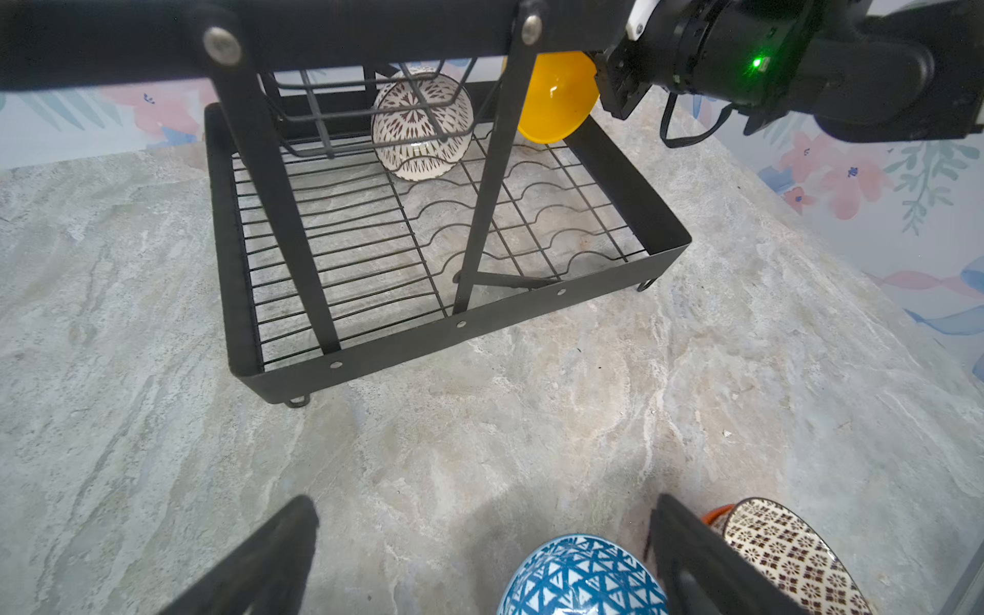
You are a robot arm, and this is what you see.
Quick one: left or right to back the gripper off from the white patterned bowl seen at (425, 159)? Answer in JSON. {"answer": "right"}
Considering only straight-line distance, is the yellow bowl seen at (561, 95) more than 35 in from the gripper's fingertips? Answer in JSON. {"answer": false}
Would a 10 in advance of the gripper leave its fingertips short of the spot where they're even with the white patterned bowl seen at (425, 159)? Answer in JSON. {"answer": true}
